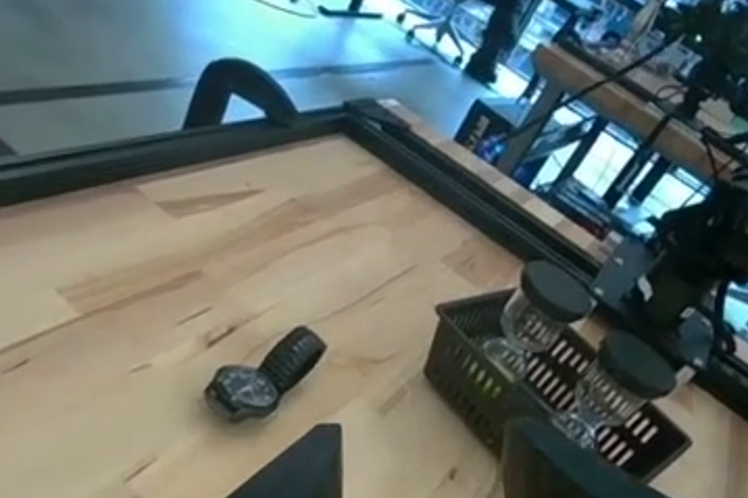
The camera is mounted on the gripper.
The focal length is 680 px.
If the hand sits mid-frame, which side of it, right or left, has more room to spare because of the black cap @ x=553, y=288?
left
Could a small rightward step, from the camera's view, help line the gripper up with the black cap @ x=553, y=288?
yes
